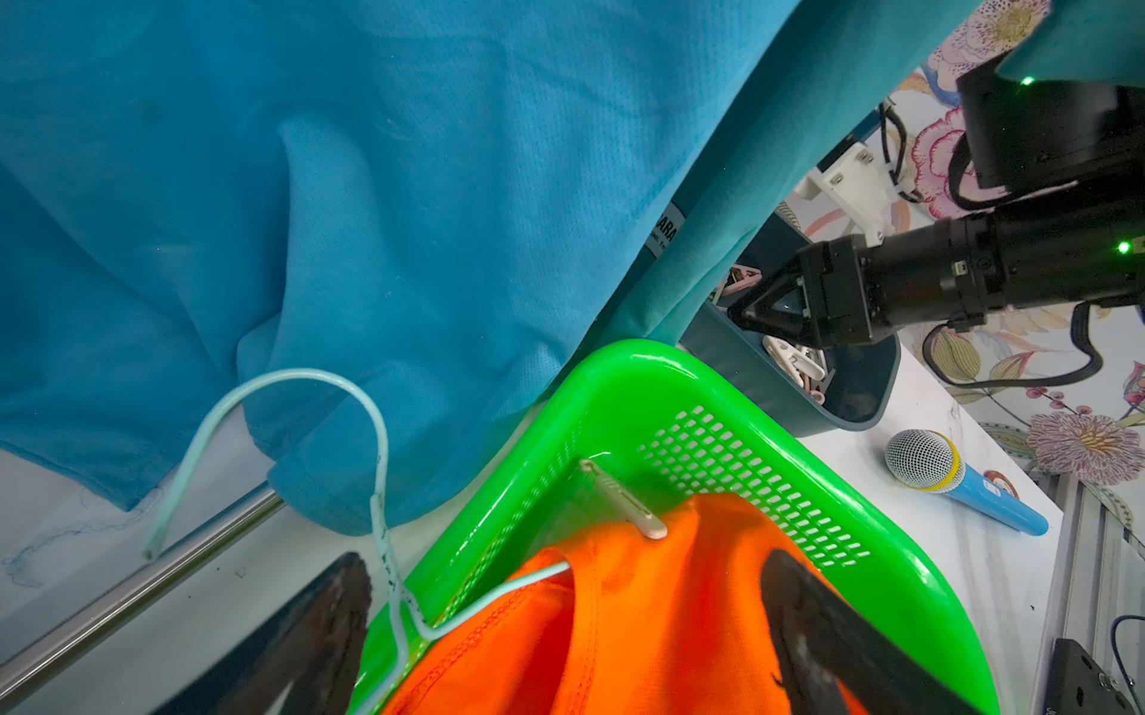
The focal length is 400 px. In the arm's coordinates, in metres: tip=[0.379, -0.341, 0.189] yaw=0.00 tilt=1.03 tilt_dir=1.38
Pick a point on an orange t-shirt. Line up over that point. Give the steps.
Orange t-shirt: at (650, 639)
Where the gripper would land: (505, 587)
Offset right in the image ≈ 0.082 m
Offset up in the image ≈ -0.020 m
Image right, in the arm's axes = (cos(yaw), sin(yaw)) = (cos(0.00), sin(0.00)) = (1.000, 0.000)
Image up, in the arm's axes = (-sin(yaw), cos(yaw)) = (0.000, 1.000)
Move = offset right × image right + offset up × image up = 0.082 × (1.000, 0.000) + (-0.020) × (0.000, 1.000) = (0.082, -0.020) m
Goal = tip + move = (0.379, -0.341) + (0.082, -0.020) = (0.461, -0.361) m
Distance to move = √(0.082² + (-0.020)²) = 0.084 m
Lined up before the move (within 0.02 m)? 0.084 ≥ 0.02, so no
